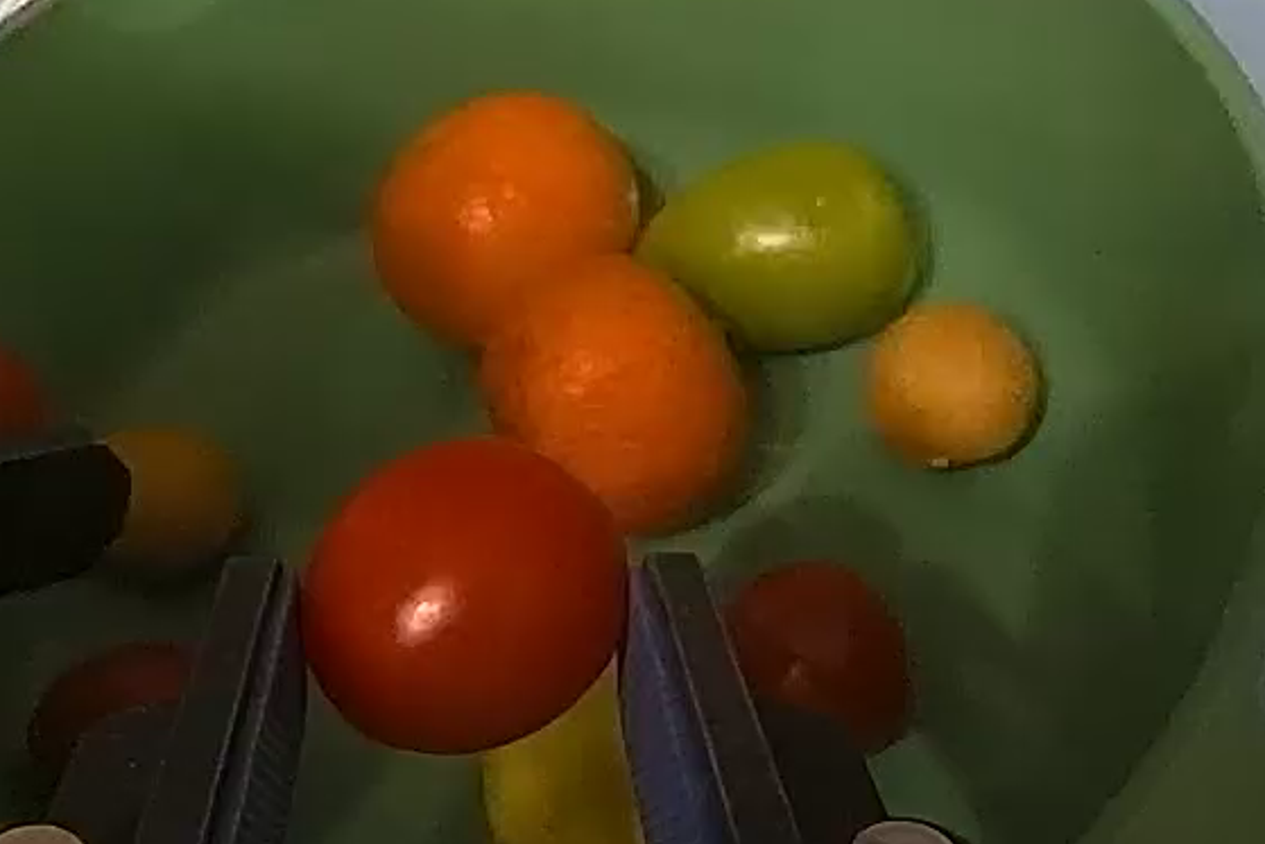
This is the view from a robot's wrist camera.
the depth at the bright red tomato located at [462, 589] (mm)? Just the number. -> 111
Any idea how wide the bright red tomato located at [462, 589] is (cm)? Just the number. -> 2.6
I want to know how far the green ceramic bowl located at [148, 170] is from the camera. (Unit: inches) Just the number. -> 9.5
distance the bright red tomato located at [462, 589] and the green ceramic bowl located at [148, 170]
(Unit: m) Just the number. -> 0.148
